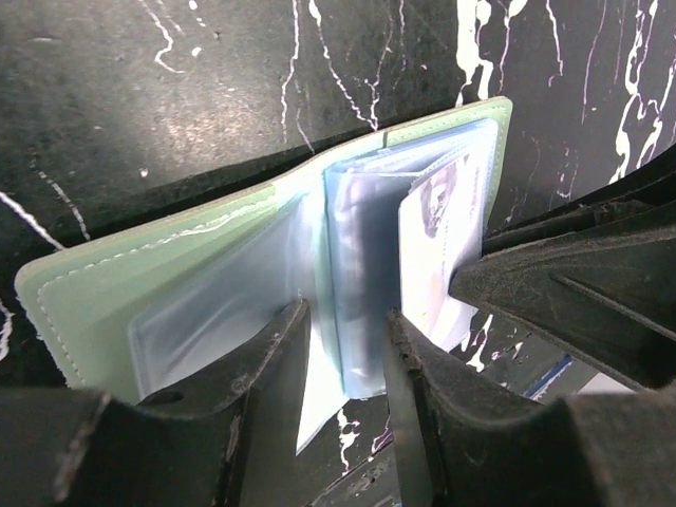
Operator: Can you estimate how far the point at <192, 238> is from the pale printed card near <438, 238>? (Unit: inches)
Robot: roughly 3.1 in
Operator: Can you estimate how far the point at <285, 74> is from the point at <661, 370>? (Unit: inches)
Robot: roughly 6.0 in
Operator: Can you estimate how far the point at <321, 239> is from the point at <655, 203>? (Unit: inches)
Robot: roughly 4.5 in
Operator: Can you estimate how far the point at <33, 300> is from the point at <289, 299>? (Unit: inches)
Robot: roughly 2.7 in
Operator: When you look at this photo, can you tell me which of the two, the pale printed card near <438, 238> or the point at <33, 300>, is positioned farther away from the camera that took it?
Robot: The pale printed card near <438, 238> is deeper.
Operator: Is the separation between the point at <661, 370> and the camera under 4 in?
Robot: no
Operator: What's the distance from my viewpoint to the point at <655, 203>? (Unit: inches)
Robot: The depth is 6.0 in.
